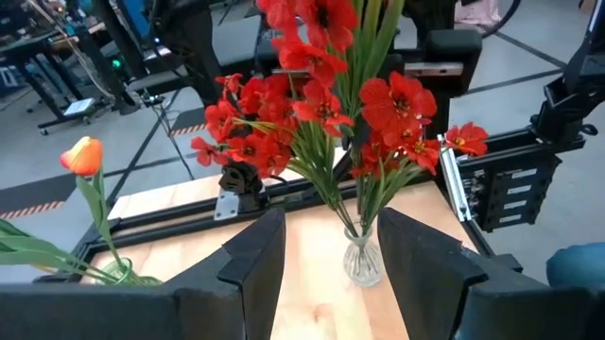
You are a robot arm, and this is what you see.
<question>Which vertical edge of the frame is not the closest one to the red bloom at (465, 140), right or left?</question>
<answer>left</answer>
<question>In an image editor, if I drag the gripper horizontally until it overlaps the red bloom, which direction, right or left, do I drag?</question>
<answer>right</answer>
